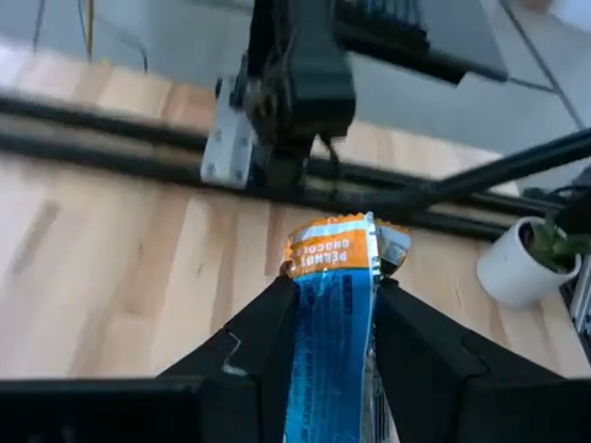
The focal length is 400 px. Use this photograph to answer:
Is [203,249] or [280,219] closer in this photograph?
[203,249]

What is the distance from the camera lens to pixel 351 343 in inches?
3.85

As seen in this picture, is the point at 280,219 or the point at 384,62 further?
the point at 384,62

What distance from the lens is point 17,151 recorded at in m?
0.404

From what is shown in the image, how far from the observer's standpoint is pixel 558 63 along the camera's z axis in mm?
2976

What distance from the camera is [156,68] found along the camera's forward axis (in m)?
1.877

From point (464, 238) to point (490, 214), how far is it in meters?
0.062

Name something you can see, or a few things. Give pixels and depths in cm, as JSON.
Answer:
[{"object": "blue granola bar", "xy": [330, 321], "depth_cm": 9.9}]

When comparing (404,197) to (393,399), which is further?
(404,197)

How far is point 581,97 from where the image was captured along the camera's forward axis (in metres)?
2.708

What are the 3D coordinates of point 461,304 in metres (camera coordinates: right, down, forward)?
(0.178, 0.089, 0.427)

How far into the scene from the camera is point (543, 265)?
15.71 inches

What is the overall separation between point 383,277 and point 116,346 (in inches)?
11.34

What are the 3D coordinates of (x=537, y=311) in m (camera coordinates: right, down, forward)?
(0.273, 0.102, 0.446)

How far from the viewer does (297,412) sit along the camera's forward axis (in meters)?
0.101

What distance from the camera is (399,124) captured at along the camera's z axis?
199.6 centimetres

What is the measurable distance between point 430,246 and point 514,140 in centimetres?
206.4

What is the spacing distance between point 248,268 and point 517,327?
0.296 metres
